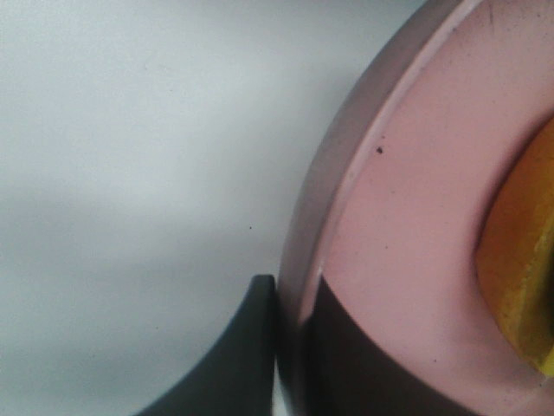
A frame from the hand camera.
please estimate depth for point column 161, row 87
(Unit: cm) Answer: Roughly 20.0cm from the viewpoint.
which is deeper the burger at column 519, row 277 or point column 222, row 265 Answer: Point column 222, row 265 sits farther back.
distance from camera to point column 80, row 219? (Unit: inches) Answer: It's 7.6in away.
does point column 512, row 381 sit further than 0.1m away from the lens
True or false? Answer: True.
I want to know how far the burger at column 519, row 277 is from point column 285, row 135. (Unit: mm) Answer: approx 137mm
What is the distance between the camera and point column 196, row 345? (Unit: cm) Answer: Maybe 23.2cm.
